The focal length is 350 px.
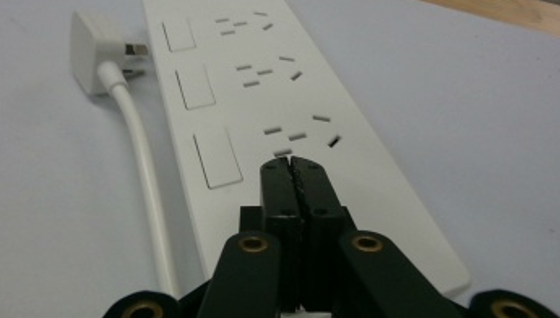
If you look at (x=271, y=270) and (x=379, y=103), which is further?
(x=379, y=103)

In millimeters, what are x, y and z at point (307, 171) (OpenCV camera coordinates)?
(7, 3, 94)

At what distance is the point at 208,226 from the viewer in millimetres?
124

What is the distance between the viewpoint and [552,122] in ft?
0.660

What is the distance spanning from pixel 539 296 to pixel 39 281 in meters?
0.195

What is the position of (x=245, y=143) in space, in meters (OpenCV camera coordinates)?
(-0.014, -0.006, 0.147)

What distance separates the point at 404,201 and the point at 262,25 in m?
0.126

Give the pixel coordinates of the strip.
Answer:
(273, 107)

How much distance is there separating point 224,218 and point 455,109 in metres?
0.149

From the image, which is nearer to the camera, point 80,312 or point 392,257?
point 392,257

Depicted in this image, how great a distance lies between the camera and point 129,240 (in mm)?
143

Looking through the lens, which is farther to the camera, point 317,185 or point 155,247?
point 155,247

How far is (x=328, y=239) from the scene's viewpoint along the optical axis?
7.6 centimetres

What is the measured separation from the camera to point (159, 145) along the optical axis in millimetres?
174

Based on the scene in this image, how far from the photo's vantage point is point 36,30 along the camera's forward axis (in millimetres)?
226

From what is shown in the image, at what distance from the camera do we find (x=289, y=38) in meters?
0.193

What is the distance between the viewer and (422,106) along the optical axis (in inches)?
8.01

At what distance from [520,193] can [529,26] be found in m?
0.196
